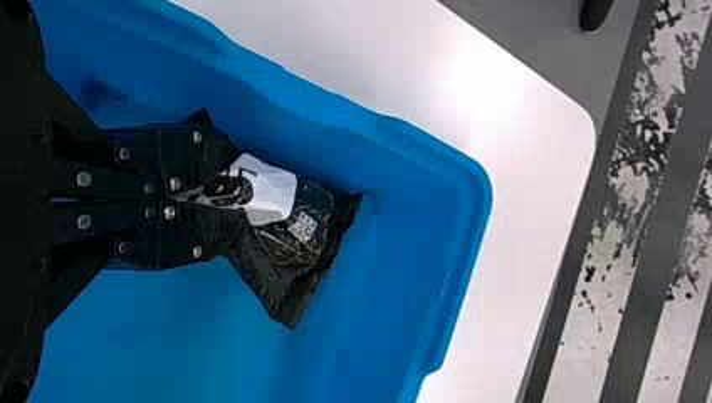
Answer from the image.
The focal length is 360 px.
What's the camera's distance to pixel (581, 93) (centimetres)? Leave out the unit. -> 143.7
what depth is pixel (368, 121) at
In centimetres, please. Leave out the unit. -> 18.2
depth from camera for pixel (654, 380)
In centimetres, please. Leave out the unit. -> 189.8
How far away does pixel (153, 348) sit from the point where this was shot (centimetres)? Leave out the unit. -> 22.0
From the camera, how far is pixel (340, 269) (centimetres)? Leave out the unit. -> 26.0
What is the distance between the camera and pixel (533, 51) (centimetres)? Leave out the unit. -> 129.9
